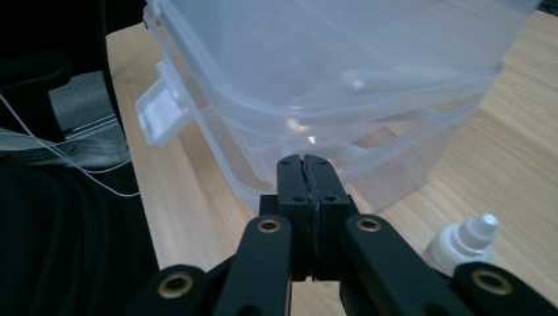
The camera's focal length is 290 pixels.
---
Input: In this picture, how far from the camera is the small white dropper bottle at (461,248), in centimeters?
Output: Maybe 16.8cm.
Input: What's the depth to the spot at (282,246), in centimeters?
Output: The spot at (282,246) sits about 6.2cm away.
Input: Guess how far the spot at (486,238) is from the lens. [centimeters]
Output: The depth is 15.7cm.
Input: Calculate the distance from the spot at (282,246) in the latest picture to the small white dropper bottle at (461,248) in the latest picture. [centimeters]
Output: It's about 15.5cm.
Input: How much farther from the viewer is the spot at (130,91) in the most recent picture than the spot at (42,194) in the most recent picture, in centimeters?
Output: Roughly 12.6cm.
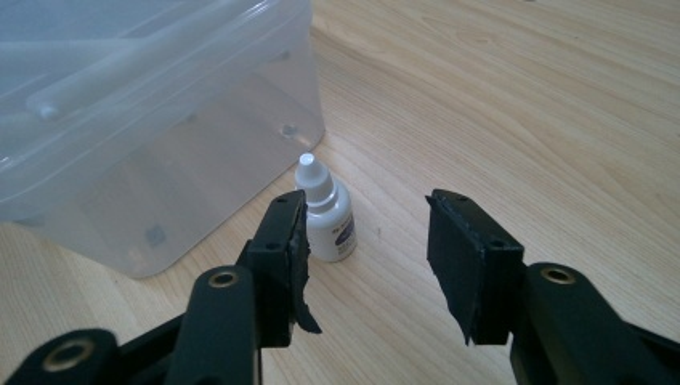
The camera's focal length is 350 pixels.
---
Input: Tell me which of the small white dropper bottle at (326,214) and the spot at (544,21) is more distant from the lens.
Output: The spot at (544,21), it's more distant.
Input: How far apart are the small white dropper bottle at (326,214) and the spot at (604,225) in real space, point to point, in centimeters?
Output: Somewhere around 16.8cm.
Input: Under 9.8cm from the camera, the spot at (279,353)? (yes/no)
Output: no
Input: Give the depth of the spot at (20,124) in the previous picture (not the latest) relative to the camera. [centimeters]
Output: Roughly 41.3cm.
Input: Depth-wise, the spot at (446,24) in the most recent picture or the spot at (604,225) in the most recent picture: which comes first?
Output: The spot at (604,225) in the most recent picture.
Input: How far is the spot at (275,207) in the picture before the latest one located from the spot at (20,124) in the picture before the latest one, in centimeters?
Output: That's roughly 50.1cm.
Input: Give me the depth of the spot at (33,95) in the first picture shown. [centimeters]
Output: The camera is 40.9cm from the spot at (33,95) in the first picture shown.
